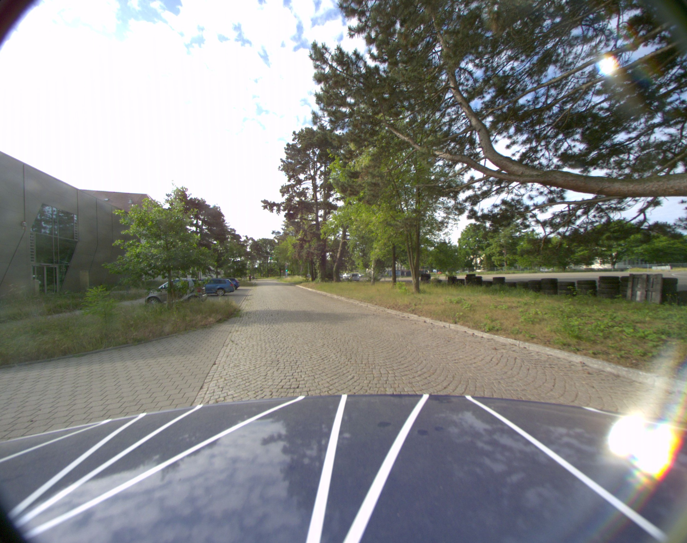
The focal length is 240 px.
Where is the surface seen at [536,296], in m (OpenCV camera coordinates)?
(8.90, 1.02, 11.19)

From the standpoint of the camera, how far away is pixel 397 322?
8.40 metres

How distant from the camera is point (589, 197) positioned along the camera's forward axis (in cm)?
587

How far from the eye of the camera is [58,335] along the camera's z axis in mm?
5538

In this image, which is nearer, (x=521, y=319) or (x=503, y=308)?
(x=521, y=319)

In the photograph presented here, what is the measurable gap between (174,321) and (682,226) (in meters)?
16.5

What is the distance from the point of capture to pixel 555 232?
9096mm

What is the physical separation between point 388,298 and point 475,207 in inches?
232

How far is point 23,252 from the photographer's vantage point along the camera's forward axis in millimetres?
17375

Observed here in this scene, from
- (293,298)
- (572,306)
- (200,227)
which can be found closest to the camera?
(572,306)

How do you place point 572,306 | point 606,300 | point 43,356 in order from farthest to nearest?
point 606,300 → point 572,306 → point 43,356

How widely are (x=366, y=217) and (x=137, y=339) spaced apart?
11283mm

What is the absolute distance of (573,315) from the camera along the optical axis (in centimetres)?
671

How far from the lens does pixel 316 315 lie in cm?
977

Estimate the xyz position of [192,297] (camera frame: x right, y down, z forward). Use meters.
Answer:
(-7.77, 1.16, 12.27)

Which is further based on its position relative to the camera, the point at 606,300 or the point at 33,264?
the point at 33,264

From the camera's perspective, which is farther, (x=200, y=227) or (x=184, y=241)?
(x=200, y=227)

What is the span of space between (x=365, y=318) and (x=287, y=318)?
307 cm

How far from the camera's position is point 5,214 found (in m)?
16.1

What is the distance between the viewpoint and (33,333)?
545 cm

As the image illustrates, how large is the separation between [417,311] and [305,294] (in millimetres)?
12468

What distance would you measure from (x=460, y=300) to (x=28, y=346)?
13.2 meters

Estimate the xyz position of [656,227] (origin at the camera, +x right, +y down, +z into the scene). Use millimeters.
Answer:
(10828, -1634, 8391)
